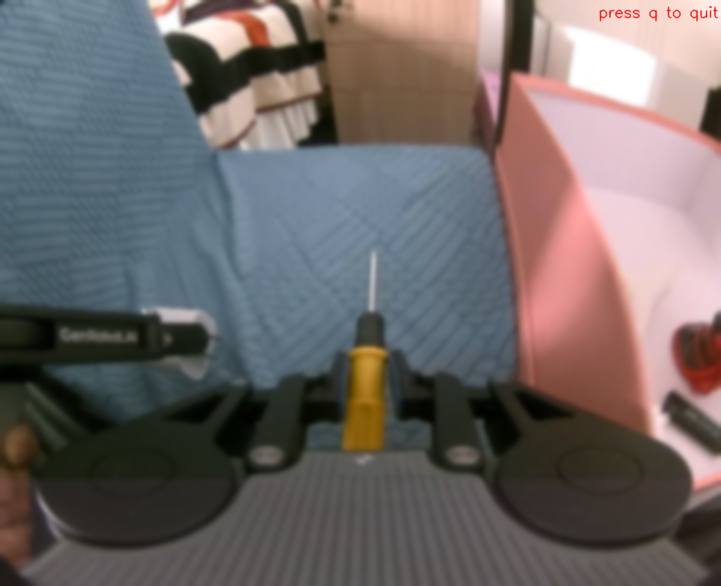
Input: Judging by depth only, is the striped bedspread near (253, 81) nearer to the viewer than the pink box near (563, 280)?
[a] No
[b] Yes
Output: [a] No
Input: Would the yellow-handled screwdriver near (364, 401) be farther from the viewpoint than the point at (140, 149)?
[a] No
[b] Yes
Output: [a] No
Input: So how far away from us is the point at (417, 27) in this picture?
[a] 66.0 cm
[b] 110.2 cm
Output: [a] 66.0 cm
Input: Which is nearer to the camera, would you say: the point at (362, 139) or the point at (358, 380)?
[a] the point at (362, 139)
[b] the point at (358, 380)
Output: [b] the point at (358, 380)
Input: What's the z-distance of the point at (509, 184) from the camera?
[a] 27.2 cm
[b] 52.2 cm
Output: [a] 27.2 cm
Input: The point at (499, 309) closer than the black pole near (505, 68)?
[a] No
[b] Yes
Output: [b] Yes
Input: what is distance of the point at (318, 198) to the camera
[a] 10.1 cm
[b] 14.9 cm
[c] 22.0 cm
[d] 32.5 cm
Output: [d] 32.5 cm
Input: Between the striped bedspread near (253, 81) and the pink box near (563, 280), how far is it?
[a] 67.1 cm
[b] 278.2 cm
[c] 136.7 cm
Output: [a] 67.1 cm
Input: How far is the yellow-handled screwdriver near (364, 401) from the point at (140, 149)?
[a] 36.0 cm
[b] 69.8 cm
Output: [a] 36.0 cm
